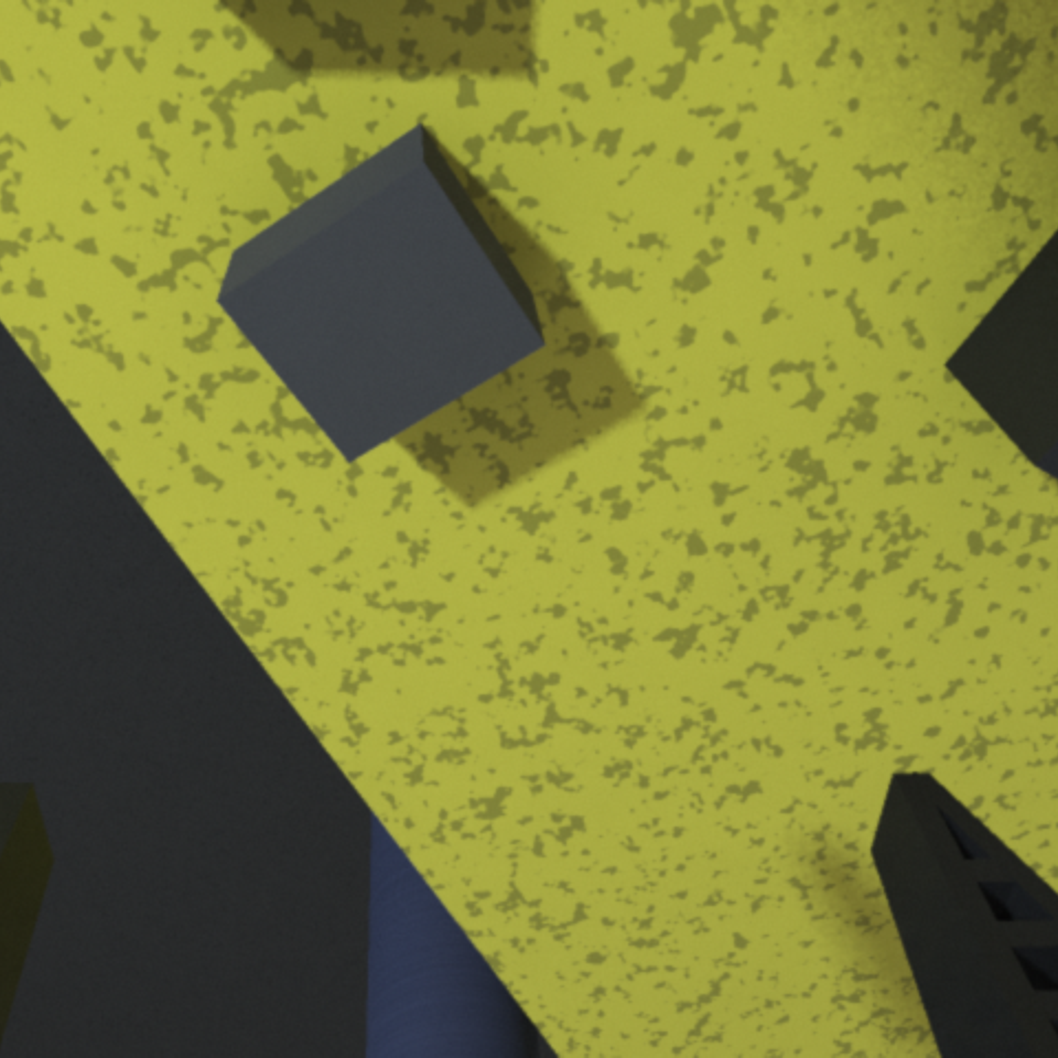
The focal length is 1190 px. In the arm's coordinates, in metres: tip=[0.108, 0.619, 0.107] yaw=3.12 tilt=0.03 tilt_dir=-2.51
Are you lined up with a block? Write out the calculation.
Block: pixel (382, 296)
Where the gripper would land: (434, 353)
Error right in the image ≈ -0.010 m
Error up in the image ≈ 0.013 m
Image right, in the arm's axes = (cos(yaw), sin(yaw)) = (cos(3.12), sin(3.12)) = (-1.000, 0.022)
Image up, in the arm's axes = (-sin(yaw), cos(yaw)) = (-0.022, -1.000)
Move = error right * image right + error up * image up = -0.010 * (-1.000, 0.022) + 0.013 * (-0.022, -1.000) = (0.010, -0.013) m
New position = tip + move = (0.108, 0.619) + (0.010, -0.013) = (0.118, 0.606) m
Distance to move = sqrt(0.010^2 + (-0.013)^2) = 0.016 m
Lined up (within 0.02 m)? 0.016 < 0.02, so yes
